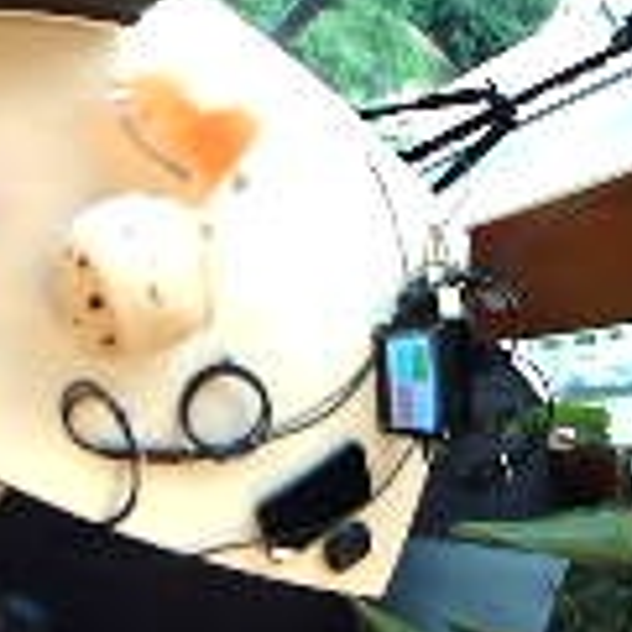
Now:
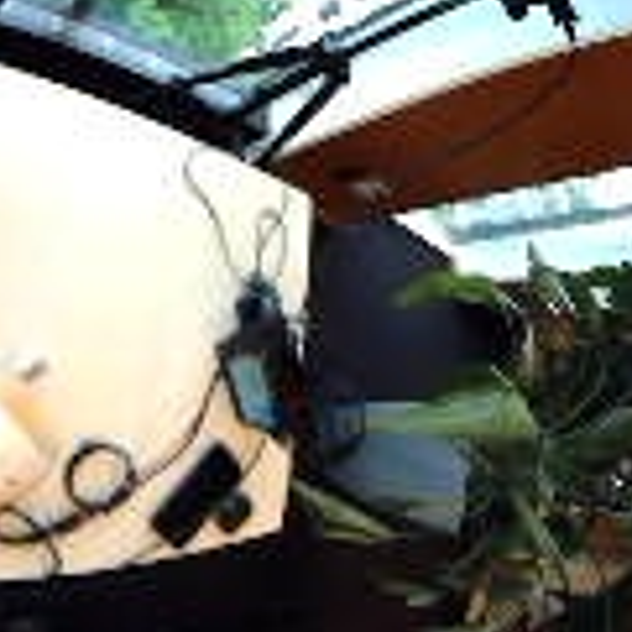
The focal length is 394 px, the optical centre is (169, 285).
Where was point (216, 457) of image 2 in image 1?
[351, 455]
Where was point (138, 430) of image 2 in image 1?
[283, 374]
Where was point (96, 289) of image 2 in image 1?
[274, 209]
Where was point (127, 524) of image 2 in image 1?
[231, 493]
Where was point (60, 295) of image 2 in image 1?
[239, 197]
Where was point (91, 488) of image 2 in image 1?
[211, 420]
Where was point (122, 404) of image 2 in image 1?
[277, 333]
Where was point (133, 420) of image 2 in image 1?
[281, 359]
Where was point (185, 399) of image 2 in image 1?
[339, 363]
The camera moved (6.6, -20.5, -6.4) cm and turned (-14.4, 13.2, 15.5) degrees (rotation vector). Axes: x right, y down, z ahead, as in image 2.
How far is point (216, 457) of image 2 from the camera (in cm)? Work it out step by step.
Same point in image 1: (351, 455)
Lens distortion: too large to triangulate
Estimated depth ≈ 51.7 cm
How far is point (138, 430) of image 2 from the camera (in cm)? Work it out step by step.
Same point in image 1: (283, 374)
Lens distortion: small
Corrected for the turn = (283, 374) rotated by (14.4, -13.2, -15.5) degrees = (194, 253)
Parallax in y = 253 - 430 = -177 px
Pixels from centre = 253 - 285 = -32 px
Depth = (focal length × move down - pixels from centre × move ahead) / parallax = (394 × (-20.5) - (-32) × (-6.4)) / (-177) = (-8077 - 204.8) / (-177) = -8281.8 / (-177) = 46.8 cm
